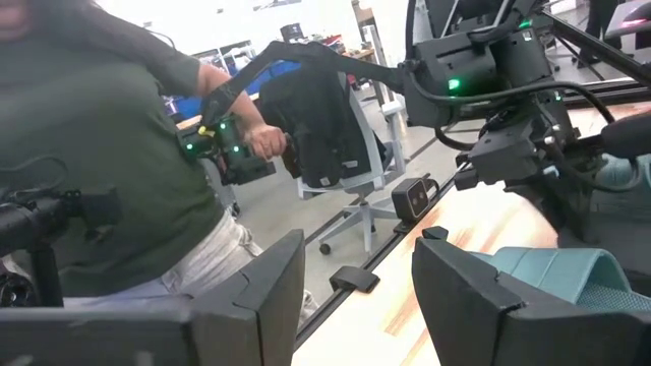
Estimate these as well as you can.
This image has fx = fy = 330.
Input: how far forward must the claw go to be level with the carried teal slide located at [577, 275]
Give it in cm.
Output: roughly 8.7 cm
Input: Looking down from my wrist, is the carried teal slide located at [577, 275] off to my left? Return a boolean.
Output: false
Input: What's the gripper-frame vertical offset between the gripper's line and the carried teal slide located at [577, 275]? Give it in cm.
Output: down 7.7 cm
